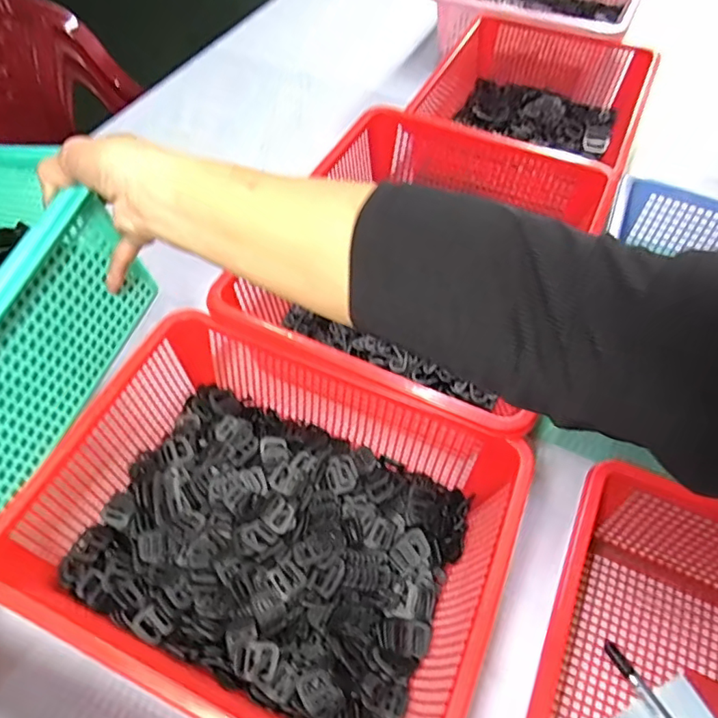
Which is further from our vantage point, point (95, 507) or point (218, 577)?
point (95, 507)

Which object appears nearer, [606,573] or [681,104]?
[606,573]

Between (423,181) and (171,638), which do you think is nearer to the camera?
(171,638)

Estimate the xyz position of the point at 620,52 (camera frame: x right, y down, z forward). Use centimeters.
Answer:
(41.1, -48.3, 90.4)

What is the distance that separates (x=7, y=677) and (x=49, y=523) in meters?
0.129

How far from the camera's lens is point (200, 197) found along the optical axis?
0.994 feet

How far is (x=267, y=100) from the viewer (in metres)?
1.034

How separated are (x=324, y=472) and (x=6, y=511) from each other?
10.24 inches

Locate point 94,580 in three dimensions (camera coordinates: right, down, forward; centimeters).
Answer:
(-22.1, 18.5, 44.1)

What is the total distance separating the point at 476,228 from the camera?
239 millimetres

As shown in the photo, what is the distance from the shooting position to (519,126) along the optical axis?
863 mm

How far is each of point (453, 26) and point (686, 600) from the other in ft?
3.107

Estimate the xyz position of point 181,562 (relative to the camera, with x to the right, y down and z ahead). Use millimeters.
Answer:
(-152, 174, 457)

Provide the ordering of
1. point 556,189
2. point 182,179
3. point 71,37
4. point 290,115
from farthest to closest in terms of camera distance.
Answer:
1. point 71,37
2. point 290,115
3. point 556,189
4. point 182,179

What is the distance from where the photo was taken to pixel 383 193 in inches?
10.24

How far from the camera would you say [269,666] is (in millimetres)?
414

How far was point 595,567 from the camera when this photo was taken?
49.6cm

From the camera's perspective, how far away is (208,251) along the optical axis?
31.6 centimetres

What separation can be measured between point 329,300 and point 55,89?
1268 mm

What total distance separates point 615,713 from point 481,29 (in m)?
0.952

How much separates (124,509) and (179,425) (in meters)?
0.098

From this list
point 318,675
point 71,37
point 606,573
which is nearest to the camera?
point 318,675

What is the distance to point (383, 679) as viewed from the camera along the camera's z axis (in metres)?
0.417
